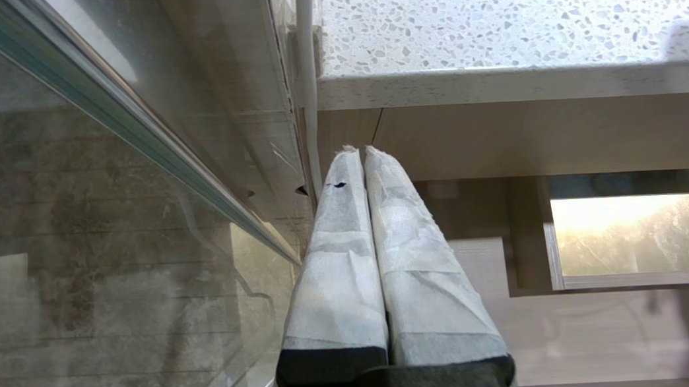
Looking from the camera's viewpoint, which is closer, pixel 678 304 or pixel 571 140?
pixel 571 140

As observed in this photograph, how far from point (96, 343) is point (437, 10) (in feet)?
3.310

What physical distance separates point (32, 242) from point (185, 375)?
1.587ft

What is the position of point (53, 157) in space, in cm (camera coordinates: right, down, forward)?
(-72.2, -8.9, 101.0)

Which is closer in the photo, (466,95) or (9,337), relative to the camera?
(466,95)

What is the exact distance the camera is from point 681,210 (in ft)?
2.710

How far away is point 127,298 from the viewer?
36.93 inches

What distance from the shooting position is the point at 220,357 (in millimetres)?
921

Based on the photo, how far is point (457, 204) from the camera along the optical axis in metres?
0.781

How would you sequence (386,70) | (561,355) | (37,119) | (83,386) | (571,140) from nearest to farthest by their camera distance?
(386,70) → (571,140) → (561,355) → (83,386) → (37,119)

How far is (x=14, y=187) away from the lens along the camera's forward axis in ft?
3.252

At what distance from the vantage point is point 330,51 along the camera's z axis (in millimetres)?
212

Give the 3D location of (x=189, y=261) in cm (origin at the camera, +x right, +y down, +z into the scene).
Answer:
(-36.2, 15.9, 96.7)

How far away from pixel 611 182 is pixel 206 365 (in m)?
0.907

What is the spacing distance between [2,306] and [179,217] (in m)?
0.440

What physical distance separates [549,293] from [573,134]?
1.445ft

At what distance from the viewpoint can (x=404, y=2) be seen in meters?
0.221

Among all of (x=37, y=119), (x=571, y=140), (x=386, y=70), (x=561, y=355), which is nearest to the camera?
(x=386, y=70)

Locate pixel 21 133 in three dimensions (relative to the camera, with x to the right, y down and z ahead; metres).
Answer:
(-0.817, -0.151, 1.023)

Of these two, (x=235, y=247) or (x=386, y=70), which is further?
(x=235, y=247)

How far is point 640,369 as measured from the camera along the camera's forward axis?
740mm

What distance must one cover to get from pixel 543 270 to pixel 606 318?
193 mm

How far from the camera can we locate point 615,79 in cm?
23.1
